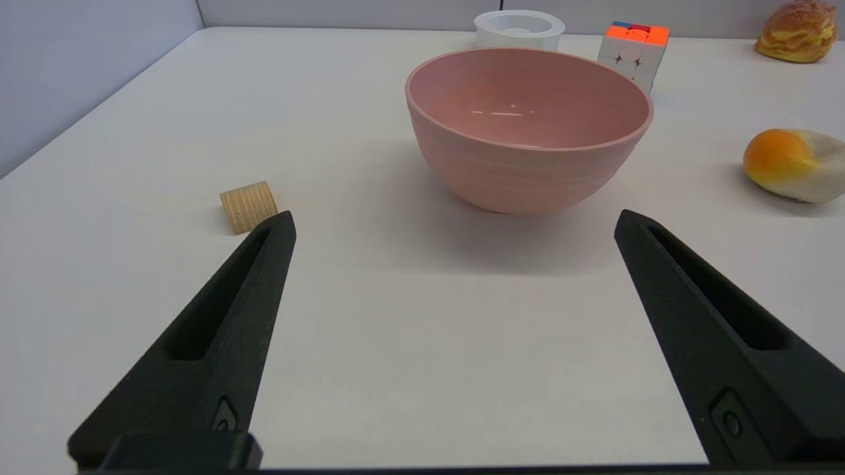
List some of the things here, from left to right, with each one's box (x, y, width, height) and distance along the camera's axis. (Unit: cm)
- wooden block: [220, 181, 59, 54], 26.3 cm
- pink bowl: [405, 48, 248, 166], 33.0 cm
- white round container: [474, 10, 90, 41], 53.0 cm
- Rubik's cube: [597, 22, 72, 70], 39.6 cm
- orange and white egg: [743, 129, 102, 74], 28.2 cm

